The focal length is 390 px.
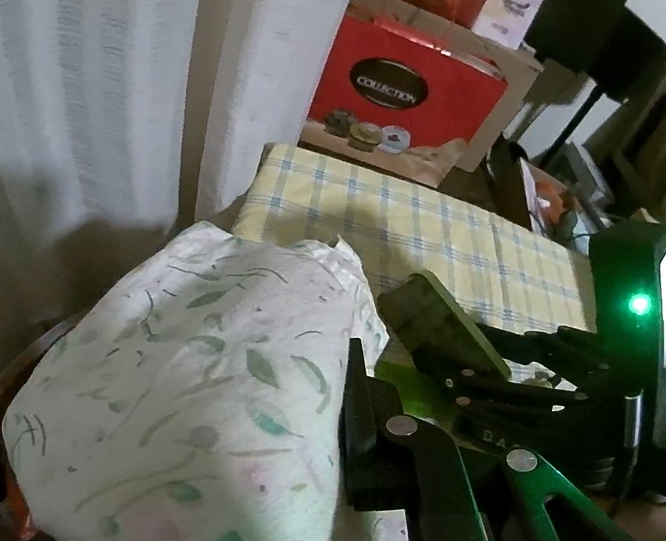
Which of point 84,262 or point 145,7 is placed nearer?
point 145,7

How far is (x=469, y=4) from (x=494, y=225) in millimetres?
396

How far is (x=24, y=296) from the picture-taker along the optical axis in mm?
250

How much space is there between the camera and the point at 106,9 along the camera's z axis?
139 millimetres

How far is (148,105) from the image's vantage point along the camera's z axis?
0.210 metres

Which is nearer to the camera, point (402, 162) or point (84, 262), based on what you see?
point (84, 262)

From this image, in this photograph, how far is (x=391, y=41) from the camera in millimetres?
450

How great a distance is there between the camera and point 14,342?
0.851 feet

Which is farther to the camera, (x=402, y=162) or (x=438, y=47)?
(x=402, y=162)

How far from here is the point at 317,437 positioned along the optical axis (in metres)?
0.086

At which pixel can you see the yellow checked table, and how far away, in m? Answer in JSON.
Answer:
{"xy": [434, 236], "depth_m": 0.318}

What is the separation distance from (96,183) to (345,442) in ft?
0.847

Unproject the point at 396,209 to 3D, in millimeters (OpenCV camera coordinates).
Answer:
(54, -51, 322)

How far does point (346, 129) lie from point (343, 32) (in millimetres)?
163

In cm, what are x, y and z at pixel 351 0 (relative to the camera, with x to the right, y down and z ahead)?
(2.8, -39.9, 47.4)

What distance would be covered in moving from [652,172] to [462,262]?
0.957 metres

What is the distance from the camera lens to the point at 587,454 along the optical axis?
0.116m

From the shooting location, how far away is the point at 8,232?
0.201 m
